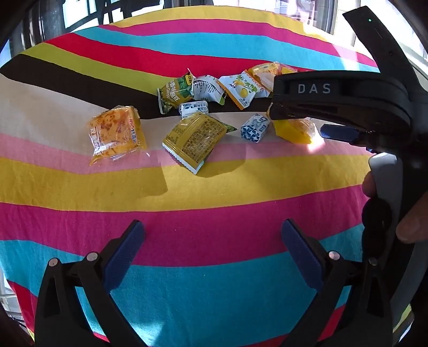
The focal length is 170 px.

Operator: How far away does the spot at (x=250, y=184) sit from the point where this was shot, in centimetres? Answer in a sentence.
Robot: From the lens, the spot at (x=250, y=184) is about 13.8cm away.
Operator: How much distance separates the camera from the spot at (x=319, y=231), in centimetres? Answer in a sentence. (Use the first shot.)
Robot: The picture puts the spot at (x=319, y=231) at a depth of 10.9cm.
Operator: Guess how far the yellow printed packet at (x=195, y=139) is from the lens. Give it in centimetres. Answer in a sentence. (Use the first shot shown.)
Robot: The yellow printed packet at (x=195, y=139) appears at a camera distance of 14.8cm.
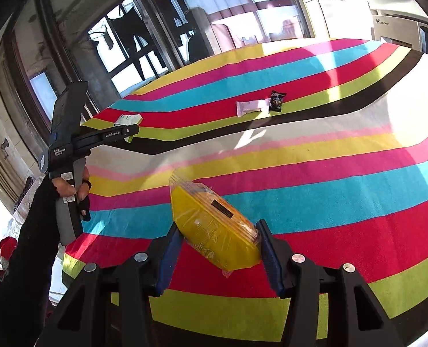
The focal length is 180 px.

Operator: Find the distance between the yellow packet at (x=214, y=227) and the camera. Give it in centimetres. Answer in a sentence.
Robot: Seen from the camera, the yellow packet at (x=214, y=227) lies at a depth of 10.1cm.
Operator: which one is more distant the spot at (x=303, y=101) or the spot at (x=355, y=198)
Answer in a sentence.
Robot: Between the spot at (x=303, y=101) and the spot at (x=355, y=198), the one lying at greater depth is the spot at (x=303, y=101).
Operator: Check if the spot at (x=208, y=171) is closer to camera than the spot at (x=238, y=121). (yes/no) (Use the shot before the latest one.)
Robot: Yes
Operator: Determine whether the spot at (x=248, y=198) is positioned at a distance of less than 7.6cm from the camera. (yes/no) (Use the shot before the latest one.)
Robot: No
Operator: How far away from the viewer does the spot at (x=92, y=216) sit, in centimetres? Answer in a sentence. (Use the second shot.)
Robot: The range from the camera to the spot at (x=92, y=216) is 34.6cm.
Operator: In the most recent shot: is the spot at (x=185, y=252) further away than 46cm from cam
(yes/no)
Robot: No
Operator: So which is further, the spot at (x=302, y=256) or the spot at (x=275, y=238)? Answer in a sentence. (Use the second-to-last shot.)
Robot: Between the spot at (x=302, y=256) and the spot at (x=275, y=238), the more distant from the lens is the spot at (x=275, y=238).
